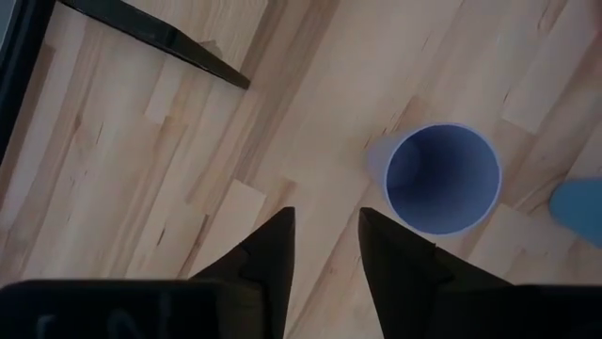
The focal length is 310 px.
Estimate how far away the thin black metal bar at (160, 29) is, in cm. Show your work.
Real span ≈ 1.3 cm
Opposite edges: (153, 45), (164, 21)
Span in pixels = √((164 - 153)² + (45 - 21)²) = 26 px
Distance from the camera = focal length · real span / span in pixels = 310 · 1.3 / 26 = 15.5 cm
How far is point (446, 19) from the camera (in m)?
0.306
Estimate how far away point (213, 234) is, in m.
0.348
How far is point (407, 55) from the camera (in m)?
0.312
